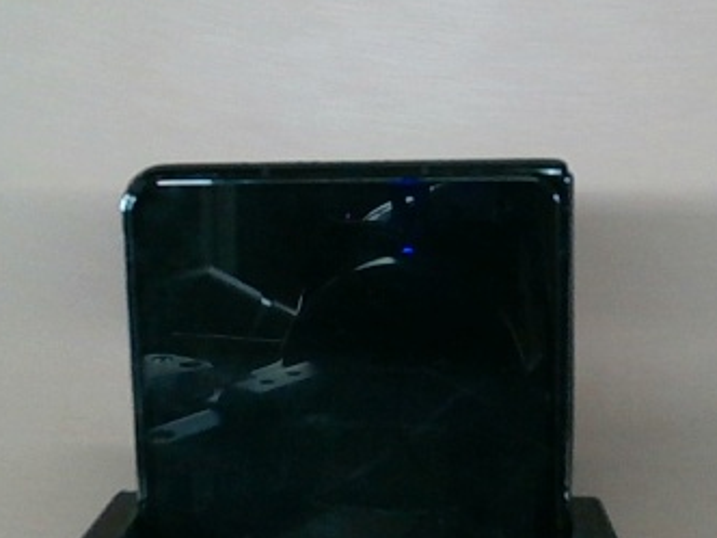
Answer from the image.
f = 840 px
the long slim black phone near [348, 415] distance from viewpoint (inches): 5
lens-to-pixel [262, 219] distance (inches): 5
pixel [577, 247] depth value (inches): 8
